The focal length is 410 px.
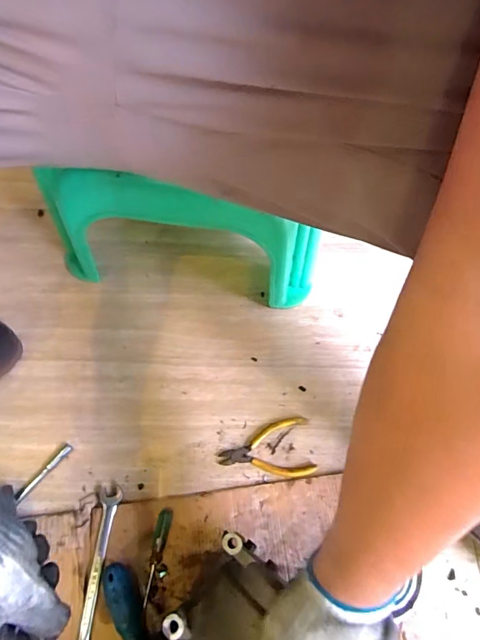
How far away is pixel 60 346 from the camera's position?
0.57 meters

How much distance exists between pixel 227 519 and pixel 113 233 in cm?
44.0

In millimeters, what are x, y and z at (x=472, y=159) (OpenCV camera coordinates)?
(87, -60, 154)

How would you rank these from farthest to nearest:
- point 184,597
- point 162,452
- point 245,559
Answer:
point 162,452 > point 184,597 > point 245,559

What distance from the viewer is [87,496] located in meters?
0.48

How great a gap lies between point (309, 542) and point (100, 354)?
34.9cm

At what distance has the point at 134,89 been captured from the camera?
0.22 metres

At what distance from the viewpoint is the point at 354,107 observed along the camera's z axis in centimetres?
19.6

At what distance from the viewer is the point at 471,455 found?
183mm

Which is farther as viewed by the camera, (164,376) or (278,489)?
(164,376)

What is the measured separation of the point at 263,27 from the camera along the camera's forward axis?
0.19m

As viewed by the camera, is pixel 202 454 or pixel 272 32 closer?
pixel 272 32

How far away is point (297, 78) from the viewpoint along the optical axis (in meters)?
0.19

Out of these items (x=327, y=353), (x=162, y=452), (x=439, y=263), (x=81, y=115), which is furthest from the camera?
(x=327, y=353)

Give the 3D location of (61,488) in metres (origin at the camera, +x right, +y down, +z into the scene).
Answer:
(-0.211, 0.199, 0.487)

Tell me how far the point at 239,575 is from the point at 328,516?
0.518 ft

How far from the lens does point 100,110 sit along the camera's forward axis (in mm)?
241

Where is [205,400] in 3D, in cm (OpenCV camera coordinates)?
(-4.5, 10.4, 53.4)

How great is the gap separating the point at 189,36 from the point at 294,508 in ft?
1.53

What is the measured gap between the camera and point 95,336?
568 mm

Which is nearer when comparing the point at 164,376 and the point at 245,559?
the point at 245,559

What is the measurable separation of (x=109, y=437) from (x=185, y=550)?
0.517 feet

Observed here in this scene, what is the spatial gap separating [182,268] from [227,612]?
428mm
